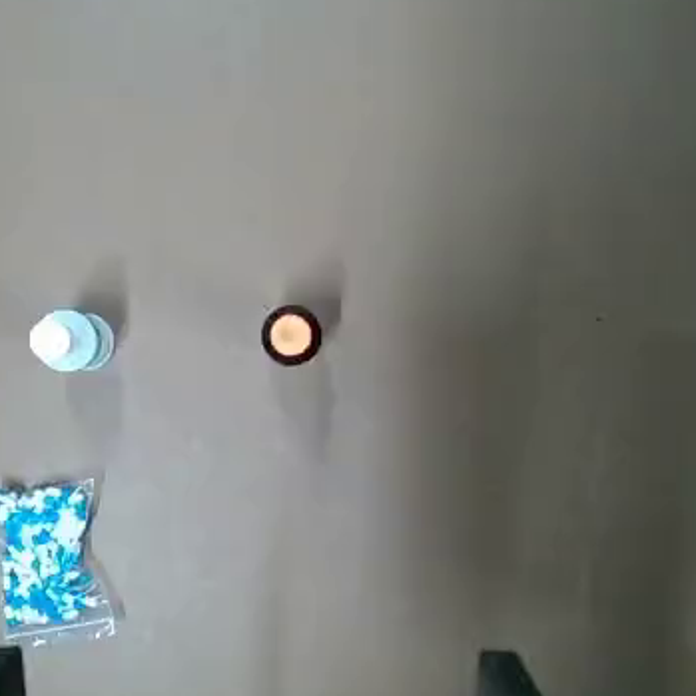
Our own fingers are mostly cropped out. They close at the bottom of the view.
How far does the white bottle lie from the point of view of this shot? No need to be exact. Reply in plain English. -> 549 mm, roughly.
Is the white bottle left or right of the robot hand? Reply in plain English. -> Left, as far as I can tell.
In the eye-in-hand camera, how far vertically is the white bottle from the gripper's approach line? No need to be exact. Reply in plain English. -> That's 51 mm up, gripper frame.
